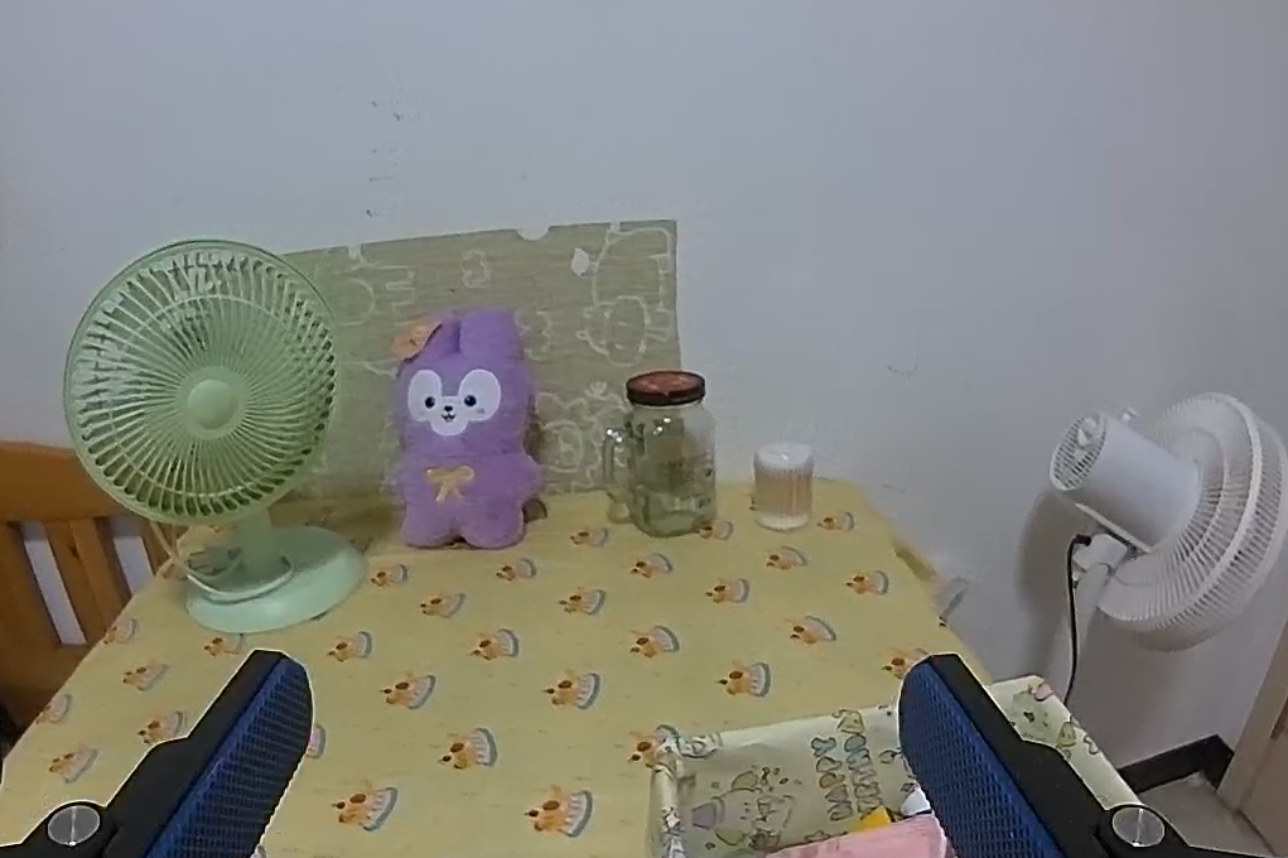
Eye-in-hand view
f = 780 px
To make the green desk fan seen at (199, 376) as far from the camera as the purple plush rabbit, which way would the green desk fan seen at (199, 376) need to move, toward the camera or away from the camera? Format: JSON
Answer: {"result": "away from the camera"}
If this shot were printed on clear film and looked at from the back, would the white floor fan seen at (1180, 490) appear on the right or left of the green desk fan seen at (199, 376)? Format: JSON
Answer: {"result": "left"}
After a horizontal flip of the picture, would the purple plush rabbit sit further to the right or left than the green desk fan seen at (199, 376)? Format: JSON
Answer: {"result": "left"}
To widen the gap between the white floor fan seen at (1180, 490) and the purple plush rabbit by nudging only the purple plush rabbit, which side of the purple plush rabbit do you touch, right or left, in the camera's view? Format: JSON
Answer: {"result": "right"}
